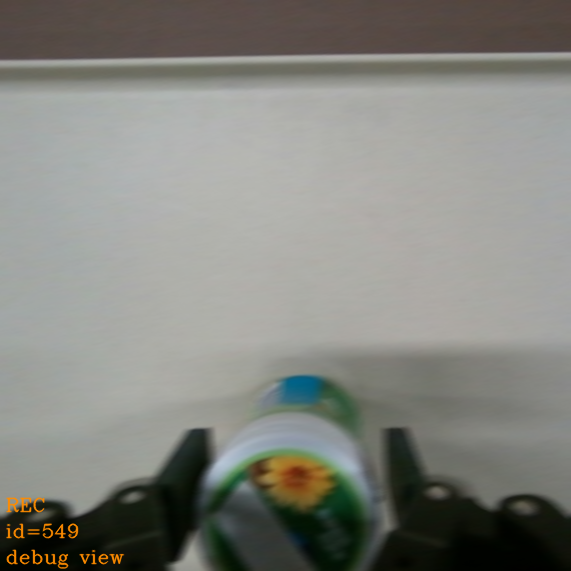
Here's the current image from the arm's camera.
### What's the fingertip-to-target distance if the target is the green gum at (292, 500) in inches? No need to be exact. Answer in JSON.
{"value_in": 1}

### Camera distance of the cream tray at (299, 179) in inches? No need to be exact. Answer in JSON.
{"value_in": 8}

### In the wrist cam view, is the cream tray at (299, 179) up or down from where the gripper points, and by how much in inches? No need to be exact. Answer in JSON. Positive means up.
{"up_in": 4}

